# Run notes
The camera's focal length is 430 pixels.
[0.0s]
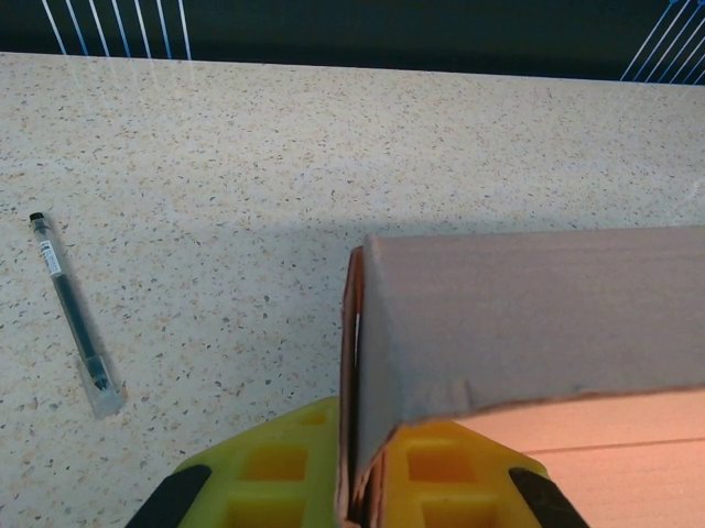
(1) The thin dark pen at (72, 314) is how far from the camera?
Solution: 23.0 cm
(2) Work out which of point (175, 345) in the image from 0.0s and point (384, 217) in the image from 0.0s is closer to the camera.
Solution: point (175, 345) in the image from 0.0s
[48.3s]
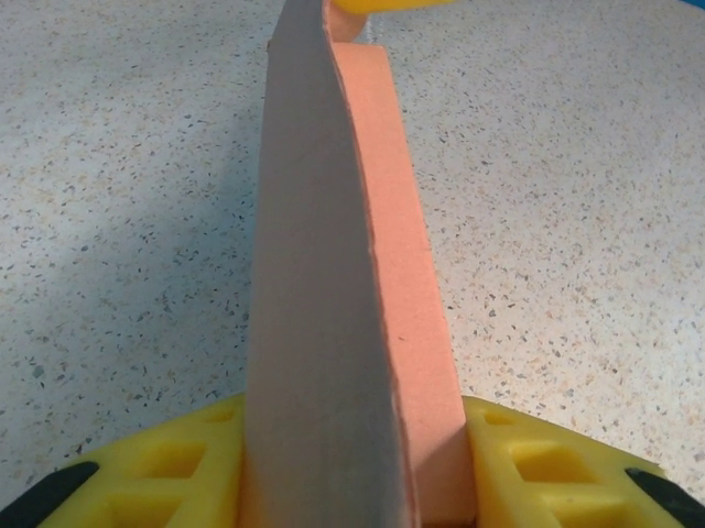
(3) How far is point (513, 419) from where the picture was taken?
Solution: 7.8 cm
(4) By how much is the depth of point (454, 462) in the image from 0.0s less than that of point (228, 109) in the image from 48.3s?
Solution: 21.2 cm
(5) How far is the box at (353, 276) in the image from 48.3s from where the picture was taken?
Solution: 8.3 cm
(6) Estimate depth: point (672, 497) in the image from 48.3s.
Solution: 5.6 cm
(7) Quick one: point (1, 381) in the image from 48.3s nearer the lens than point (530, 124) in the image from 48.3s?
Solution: yes
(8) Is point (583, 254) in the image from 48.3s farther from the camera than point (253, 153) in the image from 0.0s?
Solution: no
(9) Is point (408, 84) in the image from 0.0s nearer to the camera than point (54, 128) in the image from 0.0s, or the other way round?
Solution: point (54, 128) in the image from 0.0s
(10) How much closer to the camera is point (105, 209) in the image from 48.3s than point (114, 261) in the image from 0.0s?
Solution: 3.5 cm
